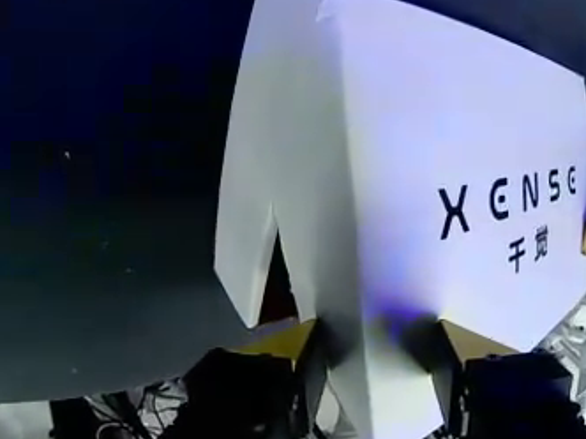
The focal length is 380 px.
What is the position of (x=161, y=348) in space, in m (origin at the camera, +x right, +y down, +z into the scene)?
(-0.086, 0.081, 0.217)

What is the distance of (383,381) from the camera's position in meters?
0.10

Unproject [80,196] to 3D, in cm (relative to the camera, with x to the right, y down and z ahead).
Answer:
(-8.9, -0.7, 13.6)

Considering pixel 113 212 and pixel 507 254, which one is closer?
pixel 507 254

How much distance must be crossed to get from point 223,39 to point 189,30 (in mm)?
13

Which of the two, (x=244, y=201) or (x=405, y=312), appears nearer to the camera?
(x=405, y=312)

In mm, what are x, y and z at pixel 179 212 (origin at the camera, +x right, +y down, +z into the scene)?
(-52, -2, 163)

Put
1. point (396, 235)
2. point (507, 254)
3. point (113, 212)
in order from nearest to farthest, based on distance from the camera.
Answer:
1. point (396, 235)
2. point (507, 254)
3. point (113, 212)

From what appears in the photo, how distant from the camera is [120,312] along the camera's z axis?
0.18 metres

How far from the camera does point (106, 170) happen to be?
13.5 cm

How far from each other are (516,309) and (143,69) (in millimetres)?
173

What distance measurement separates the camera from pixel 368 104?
3.39 inches

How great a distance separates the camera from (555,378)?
0.199 feet

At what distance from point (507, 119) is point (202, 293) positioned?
17.3cm

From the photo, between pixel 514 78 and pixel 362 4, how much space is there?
7.8cm

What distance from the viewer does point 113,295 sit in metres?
0.17

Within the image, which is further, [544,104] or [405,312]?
[544,104]

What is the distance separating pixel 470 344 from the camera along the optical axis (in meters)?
0.09

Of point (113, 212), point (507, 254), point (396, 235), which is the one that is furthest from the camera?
point (113, 212)

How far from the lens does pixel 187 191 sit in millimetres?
158

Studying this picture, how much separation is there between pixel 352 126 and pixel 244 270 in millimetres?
79

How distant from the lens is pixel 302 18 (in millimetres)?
89

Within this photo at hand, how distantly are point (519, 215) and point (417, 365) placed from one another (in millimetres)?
72
